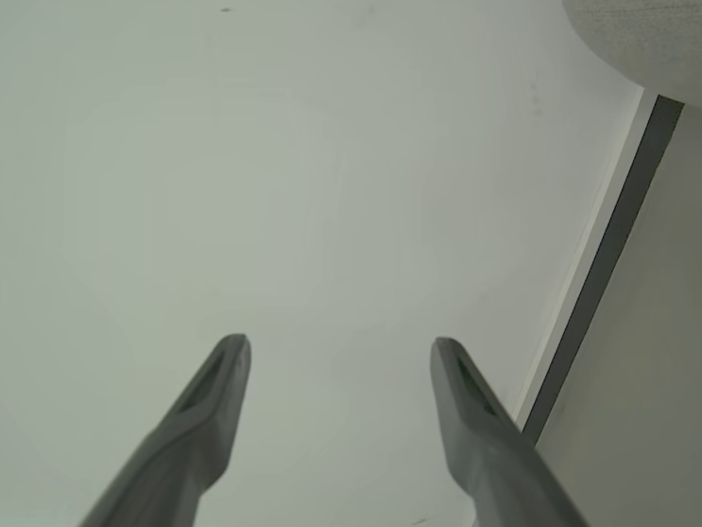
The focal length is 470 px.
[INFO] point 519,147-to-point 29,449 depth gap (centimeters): 14
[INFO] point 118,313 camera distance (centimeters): 69
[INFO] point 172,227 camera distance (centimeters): 64
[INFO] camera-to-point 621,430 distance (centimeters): 67
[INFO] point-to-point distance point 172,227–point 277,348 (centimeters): 24
